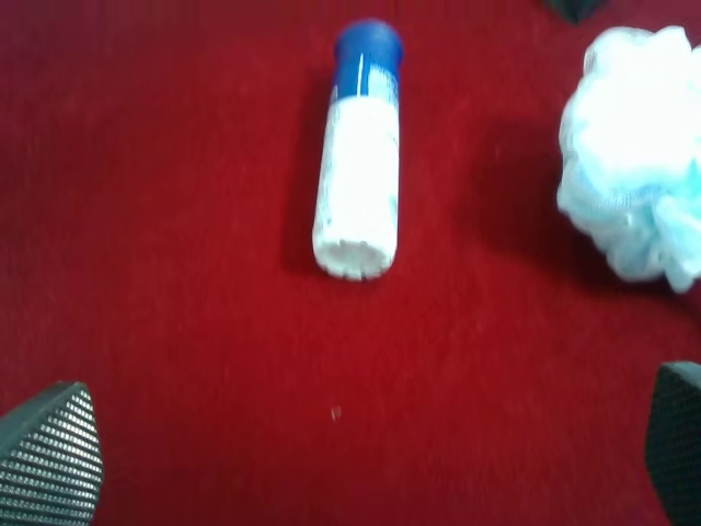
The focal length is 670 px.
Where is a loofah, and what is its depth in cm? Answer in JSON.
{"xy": [640, 153], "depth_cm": 35.2}
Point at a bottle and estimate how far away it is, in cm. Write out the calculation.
Position in the image: (357, 159)
Edge pixels: (322, 149), (399, 151)
Apparent size = sqrt((399 - 322)^2 + (151 - 149)^2) = 77 px
Real size ≈ 4.8 cm
Depth = focal length * real size / apparent size = 670 * 4.8 / 77 = 41.8 cm
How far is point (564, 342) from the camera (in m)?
0.397
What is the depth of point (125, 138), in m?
0.459
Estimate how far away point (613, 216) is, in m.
0.374
